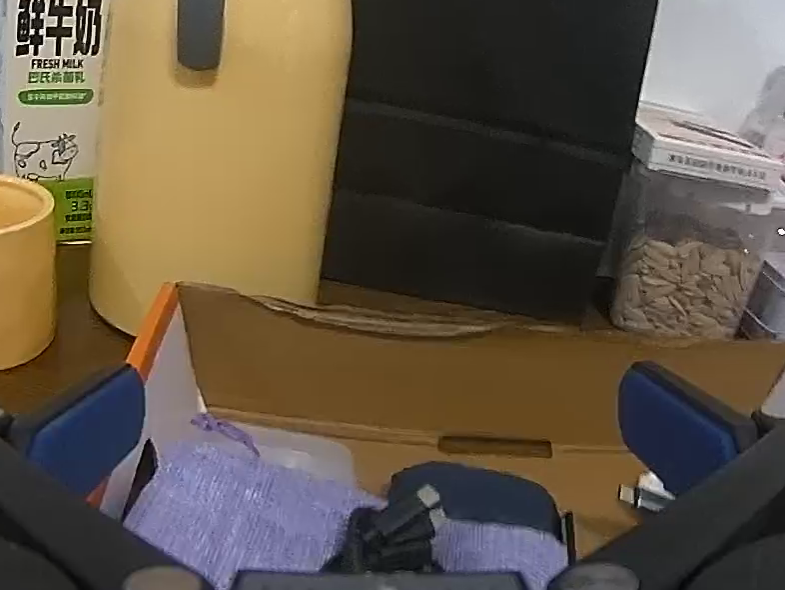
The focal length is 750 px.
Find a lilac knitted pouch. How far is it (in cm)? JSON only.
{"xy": [238, 506], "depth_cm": 21.2}
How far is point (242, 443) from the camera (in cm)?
24.8
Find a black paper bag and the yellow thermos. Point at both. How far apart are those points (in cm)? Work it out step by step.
Black paper bag: at (487, 57), depth ≈ 48.5 cm
Yellow thermos: at (229, 75), depth ≈ 35.2 cm
Offset across the image ≈ 14.6 cm
Depth offset = 48.5 − 35.2 = 13.3 cm
Distance = √(offset across the image² + depth offset²) = √(14.6² + 13.3²) = 19.7 cm
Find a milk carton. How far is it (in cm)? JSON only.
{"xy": [57, 57], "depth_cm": 45.0}
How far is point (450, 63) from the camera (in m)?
0.489
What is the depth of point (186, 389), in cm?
30.5
